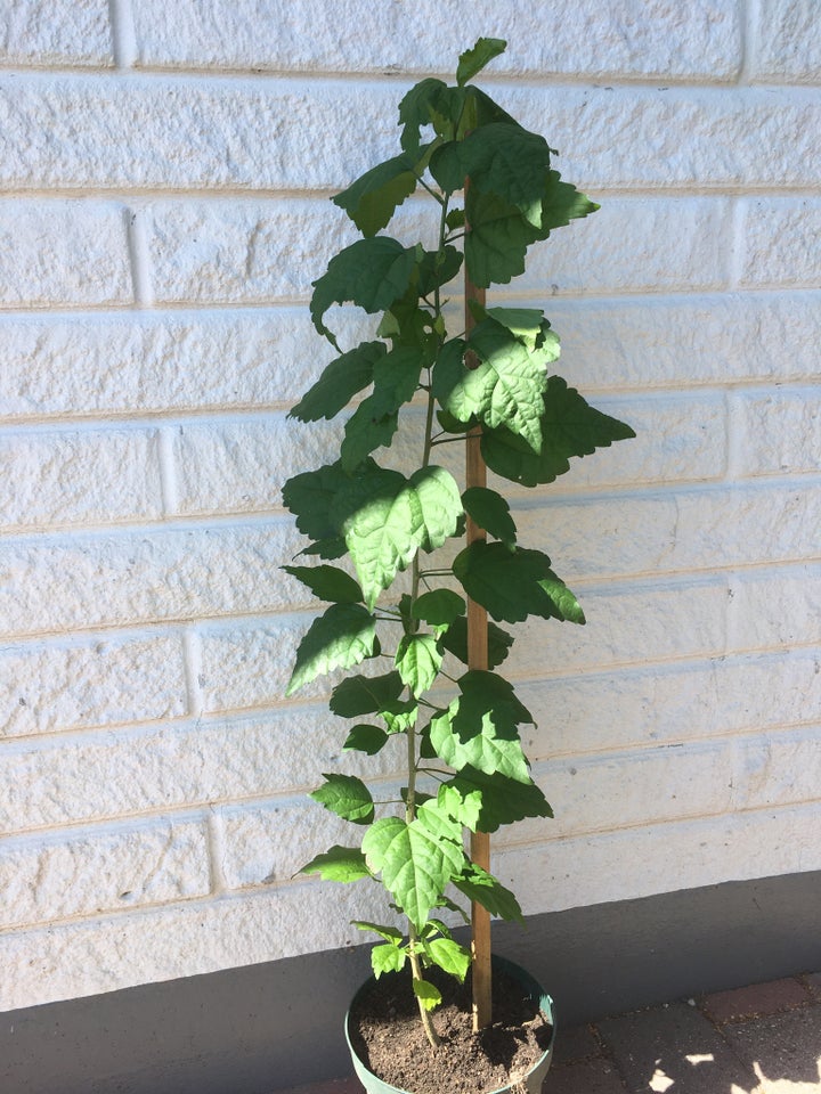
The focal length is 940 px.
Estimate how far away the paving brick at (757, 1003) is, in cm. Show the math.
Opposite edges: (703, 1013), (812, 990)
True size: about 21.1 cm
Apparent size = sqrt((812 - 703)^2 + (1013 - 990)^2) = 111 px
Depth = focal length * true size / apparent size = 940 * 21.1 / 111 = 178.7 cm
